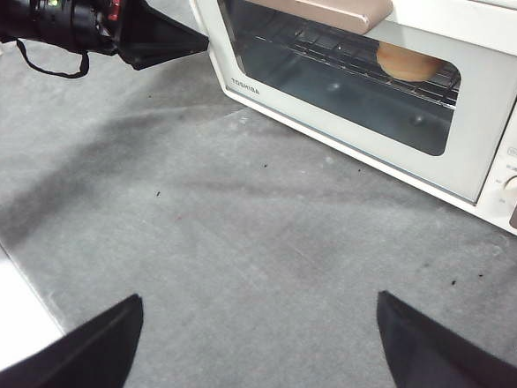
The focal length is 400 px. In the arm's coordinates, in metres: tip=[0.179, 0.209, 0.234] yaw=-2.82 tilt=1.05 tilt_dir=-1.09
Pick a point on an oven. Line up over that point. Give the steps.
Oven: at (460, 87)
Going straight down, the gripper lands: below the picture
Offset right in the picture ≈ 0.110 m
Offset up in the picture ≈ 0.160 m
Picture right, in the arm's axes = (cos(yaw), sin(yaw)) = (cos(-2.82), sin(-2.82)) = (-0.949, -0.316)
Picture up, in the arm's axes = (-sin(yaw), cos(yaw)) = (0.316, -0.949)
Move = offset right × picture right + offset up × picture up = 0.110 × (-0.949, -0.316) + 0.160 × (0.316, -0.949) = (-0.054, -0.187) m
New position = tip + move = (0.179, 0.209) + (-0.054, -0.187) = (0.125, 0.022) m
Distance to move = √((-0.054)² + (-0.187)²) = 0.195 m
Lined up before the move (within 0.02 m)? 0.195 ≥ 0.02, so no
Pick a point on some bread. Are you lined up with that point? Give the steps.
Bread: at (402, 63)
Going straight down, the gripper lands: below the picture
Offset right in the picture ≈ 0.087 m
Offset up in the picture ≈ 0.217 m
Picture right, in the arm's axes = (cos(yaw), sin(yaw)) = (cos(-2.82), sin(-2.82)) = (-0.949, -0.316)
Picture up, in the arm's axes = (-sin(yaw), cos(yaw)) = (0.316, -0.949)
Move = offset right × picture right + offset up × picture up = 0.087 × (-0.949, -0.316) + 0.217 × (0.316, -0.949) = (-0.014, -0.233) m
New position = tip + move = (0.179, 0.209) + (-0.014, -0.233) = (0.165, -0.024) m
Distance to move = √((-0.014)² + (-0.233)²) = 0.233 m
Lined up (within 0.02 m)? 0.233 ≥ 0.02, so no
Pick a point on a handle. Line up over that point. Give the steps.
Handle: at (356, 17)
Going straight down, the gripper lands: below the picture
Offset right in the picture ≈ 0.052 m
Offset up in the picture ≈ 0.175 m
Picture right, in the arm's axes = (cos(yaw), sin(yaw)) = (cos(-2.82), sin(-2.82)) = (-0.949, -0.316)
Picture up, in the arm's axes = (-sin(yaw), cos(yaw)) = (0.316, -0.949)
Move = offset right × picture right + offset up × picture up = 0.052 × (-0.949, -0.316) + 0.175 × (0.316, -0.949) = (0.006, -0.183) m
New position = tip + move = (0.179, 0.209) + (0.006, -0.183) = (0.185, 0.026) m
Distance to move = √(0.006² + (-0.183)²) = 0.183 m
Lined up before the move (within 0.02 m)? 0.183 ≥ 0.02, so no
